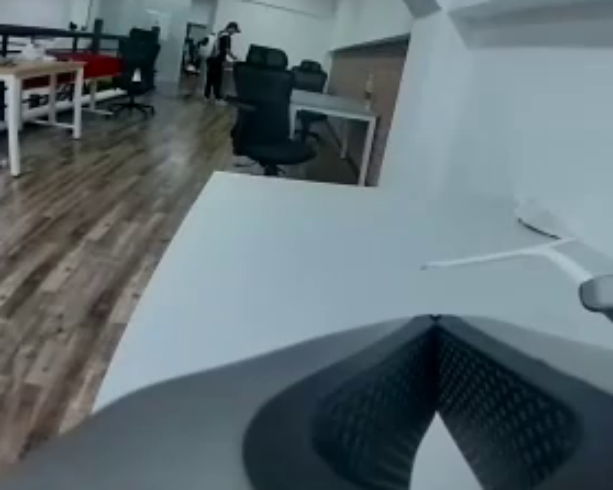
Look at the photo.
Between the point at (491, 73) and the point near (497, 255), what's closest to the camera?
point near (497, 255)
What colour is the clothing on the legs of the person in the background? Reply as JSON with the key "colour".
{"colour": "black"}
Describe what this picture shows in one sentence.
A gripper is held over a white table in an office with desks, office chairs, a wood-look floor and a person standing in the background.
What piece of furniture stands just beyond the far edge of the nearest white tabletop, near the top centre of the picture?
A black office chair
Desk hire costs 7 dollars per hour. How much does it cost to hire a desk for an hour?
7 dollars
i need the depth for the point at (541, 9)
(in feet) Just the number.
2.6
